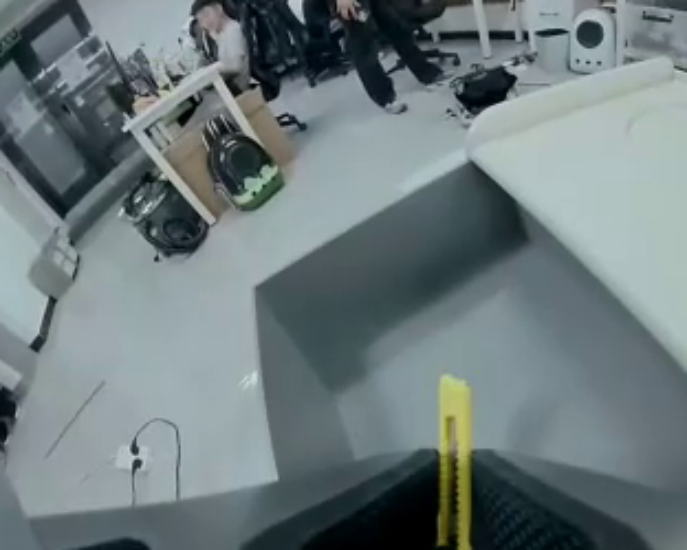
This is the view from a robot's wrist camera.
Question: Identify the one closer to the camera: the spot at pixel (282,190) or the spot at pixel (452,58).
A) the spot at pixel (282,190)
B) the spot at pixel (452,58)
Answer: A

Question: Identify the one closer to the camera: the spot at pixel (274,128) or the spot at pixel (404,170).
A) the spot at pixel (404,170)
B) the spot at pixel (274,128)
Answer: A

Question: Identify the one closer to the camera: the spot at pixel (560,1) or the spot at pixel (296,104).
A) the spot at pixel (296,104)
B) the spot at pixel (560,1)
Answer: B

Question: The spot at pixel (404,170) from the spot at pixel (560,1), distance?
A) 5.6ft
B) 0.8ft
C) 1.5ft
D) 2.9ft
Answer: A

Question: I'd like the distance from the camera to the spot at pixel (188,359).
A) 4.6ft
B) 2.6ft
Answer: A

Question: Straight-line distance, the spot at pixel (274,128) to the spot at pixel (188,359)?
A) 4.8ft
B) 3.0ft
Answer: A

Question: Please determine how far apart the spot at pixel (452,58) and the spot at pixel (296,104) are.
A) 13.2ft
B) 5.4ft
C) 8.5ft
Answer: B

